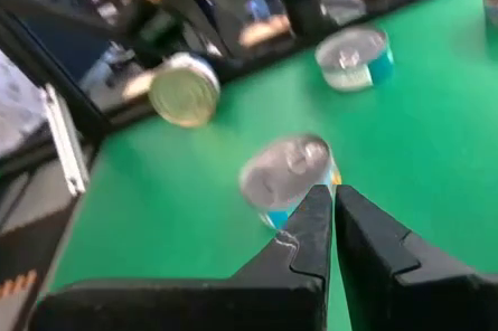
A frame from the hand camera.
the tin near column 185, row 90 → the can near column 291, row 167 length: 21.5 centimetres.
the tin near column 185, row 90 real width: 8.1 centimetres.
the can near column 291, row 167 distance from lens: 30.9 centimetres.
